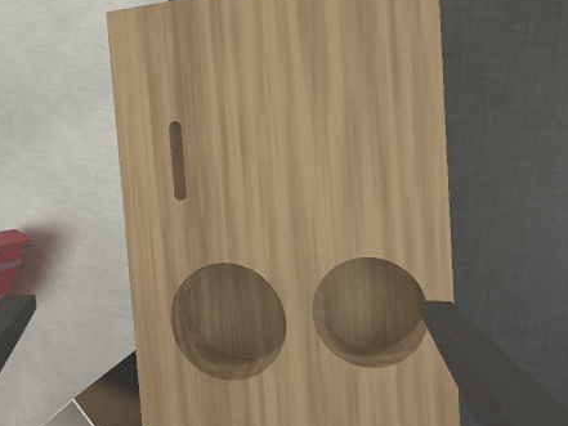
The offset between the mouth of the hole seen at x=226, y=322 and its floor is 22 mm.
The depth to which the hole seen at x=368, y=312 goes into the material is 20 mm.
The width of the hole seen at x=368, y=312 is 39 mm.
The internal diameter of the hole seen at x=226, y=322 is 44 mm.
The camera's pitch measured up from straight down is 11°.
